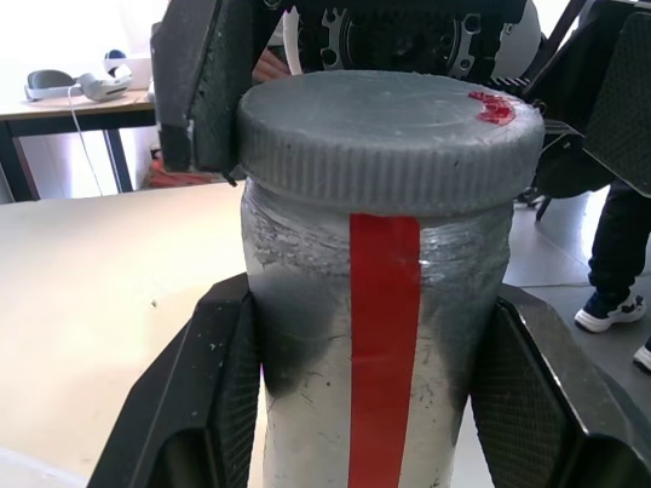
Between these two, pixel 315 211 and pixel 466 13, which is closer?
pixel 315 211

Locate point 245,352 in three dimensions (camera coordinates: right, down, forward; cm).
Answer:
(-1.3, 1.7, 7.5)

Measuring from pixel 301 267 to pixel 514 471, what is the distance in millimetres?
45

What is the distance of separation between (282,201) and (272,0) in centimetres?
6.7

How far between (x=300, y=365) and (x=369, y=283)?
2.0 centimetres

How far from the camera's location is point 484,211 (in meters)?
0.067

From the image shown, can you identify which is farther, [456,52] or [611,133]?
[456,52]

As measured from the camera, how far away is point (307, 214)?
66mm

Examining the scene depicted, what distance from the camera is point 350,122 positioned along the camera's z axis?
66 millimetres

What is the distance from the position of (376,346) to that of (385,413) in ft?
0.045

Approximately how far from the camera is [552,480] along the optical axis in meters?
0.061

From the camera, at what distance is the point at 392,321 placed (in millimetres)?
69

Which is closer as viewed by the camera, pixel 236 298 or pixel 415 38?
pixel 236 298

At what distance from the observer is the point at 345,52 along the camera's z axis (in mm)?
125

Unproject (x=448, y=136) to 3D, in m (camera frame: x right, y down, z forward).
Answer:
(0.016, -0.014, 0.063)

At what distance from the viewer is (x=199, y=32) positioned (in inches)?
2.69

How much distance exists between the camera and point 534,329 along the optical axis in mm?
71

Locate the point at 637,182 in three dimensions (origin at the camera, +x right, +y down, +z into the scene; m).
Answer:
(0.054, -0.011, 0.082)

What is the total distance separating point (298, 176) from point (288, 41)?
0.255 feet

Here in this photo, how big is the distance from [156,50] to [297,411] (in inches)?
2.43

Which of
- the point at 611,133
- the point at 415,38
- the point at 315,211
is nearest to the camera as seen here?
the point at 315,211

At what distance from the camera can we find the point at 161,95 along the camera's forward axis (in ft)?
0.213

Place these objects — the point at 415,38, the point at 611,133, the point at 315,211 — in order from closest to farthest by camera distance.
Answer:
the point at 315,211, the point at 611,133, the point at 415,38
